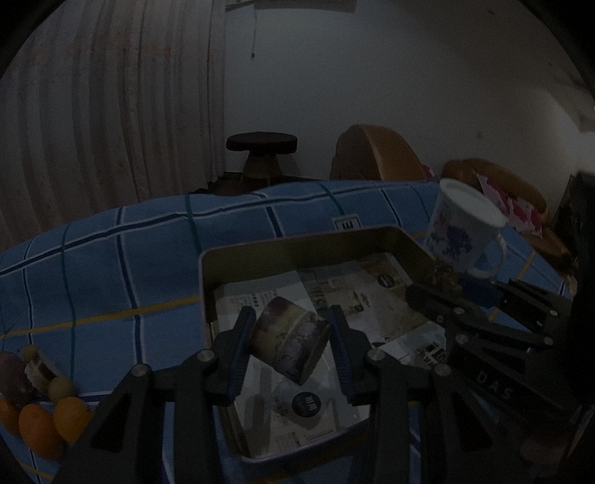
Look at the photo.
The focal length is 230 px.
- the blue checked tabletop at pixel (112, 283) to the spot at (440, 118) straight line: 2.82 metres.
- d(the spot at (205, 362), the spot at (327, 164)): 2.47 metres.
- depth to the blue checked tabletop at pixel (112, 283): 0.16 metres.
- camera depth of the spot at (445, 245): 0.22 metres.
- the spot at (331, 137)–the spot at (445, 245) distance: 2.23 metres.
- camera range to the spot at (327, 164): 2.29 metres.
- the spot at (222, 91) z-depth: 1.73 metres.
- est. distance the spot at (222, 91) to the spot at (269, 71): 0.49 metres.
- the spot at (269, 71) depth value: 1.69 metres.
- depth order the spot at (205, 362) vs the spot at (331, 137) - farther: The spot at (331, 137).
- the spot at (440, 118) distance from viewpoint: 1.73 metres.
